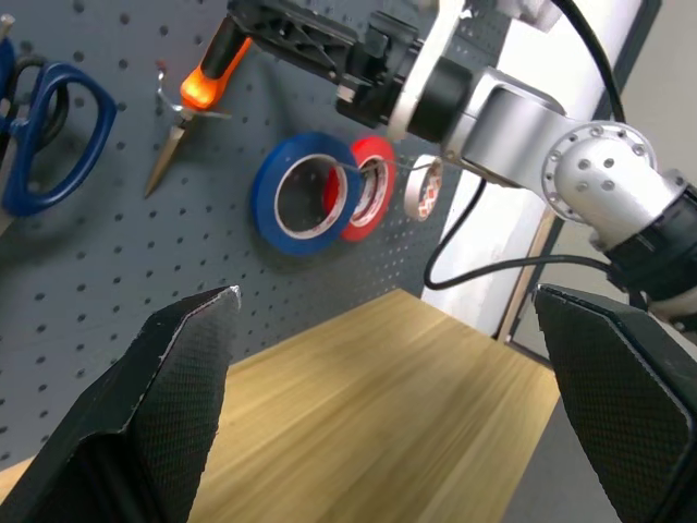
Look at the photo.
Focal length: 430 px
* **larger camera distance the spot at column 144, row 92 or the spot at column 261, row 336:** the spot at column 261, row 336
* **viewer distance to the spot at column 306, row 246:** 44.4cm
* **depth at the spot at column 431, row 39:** 22.3cm
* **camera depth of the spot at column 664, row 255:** 22.1cm
